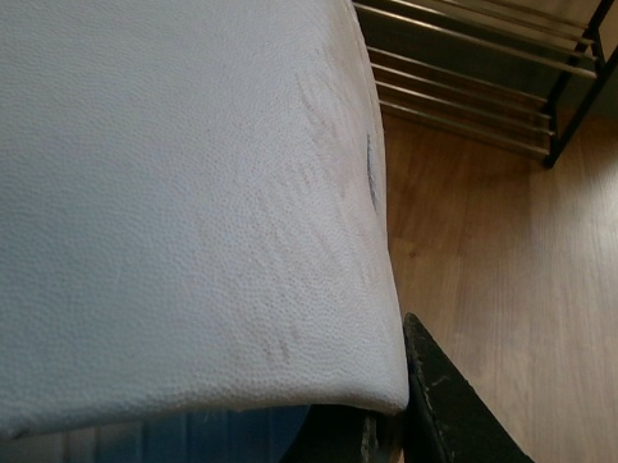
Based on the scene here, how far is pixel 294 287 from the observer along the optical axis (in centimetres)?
6.4

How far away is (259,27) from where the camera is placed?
77mm

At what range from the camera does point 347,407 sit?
6.6 cm

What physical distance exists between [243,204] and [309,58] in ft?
0.099

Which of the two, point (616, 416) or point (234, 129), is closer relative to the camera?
point (234, 129)

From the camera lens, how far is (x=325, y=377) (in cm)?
6.5

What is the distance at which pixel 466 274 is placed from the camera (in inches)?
27.28

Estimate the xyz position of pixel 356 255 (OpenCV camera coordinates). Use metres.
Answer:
(0.007, 0.003, 0.072)

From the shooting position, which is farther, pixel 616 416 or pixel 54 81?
pixel 616 416

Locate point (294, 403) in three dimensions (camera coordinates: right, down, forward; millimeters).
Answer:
(-2, 21, 65)

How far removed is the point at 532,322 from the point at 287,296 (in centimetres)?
67.6

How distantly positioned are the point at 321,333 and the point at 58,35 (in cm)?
5.2

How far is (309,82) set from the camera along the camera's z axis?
0.077 metres

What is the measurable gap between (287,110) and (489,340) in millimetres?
625

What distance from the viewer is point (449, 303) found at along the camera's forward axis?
2.162 ft

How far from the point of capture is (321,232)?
68mm
